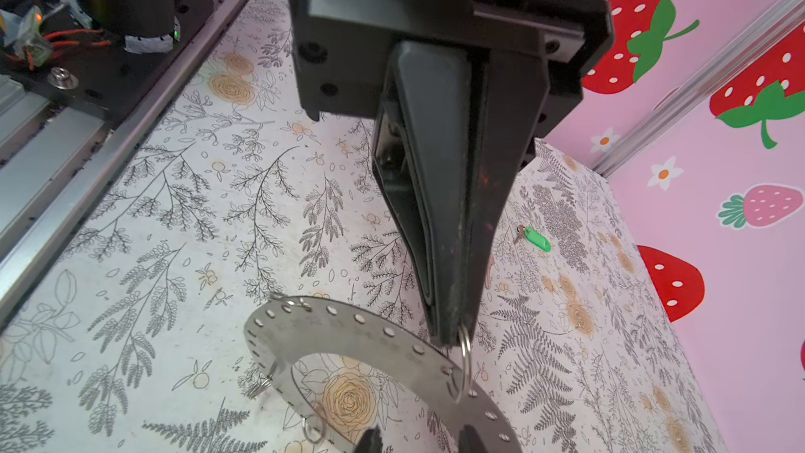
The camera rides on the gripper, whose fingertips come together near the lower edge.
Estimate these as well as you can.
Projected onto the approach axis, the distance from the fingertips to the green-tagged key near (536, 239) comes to 359 millimetres.
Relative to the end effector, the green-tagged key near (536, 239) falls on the right.
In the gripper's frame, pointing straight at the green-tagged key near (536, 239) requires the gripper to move down.
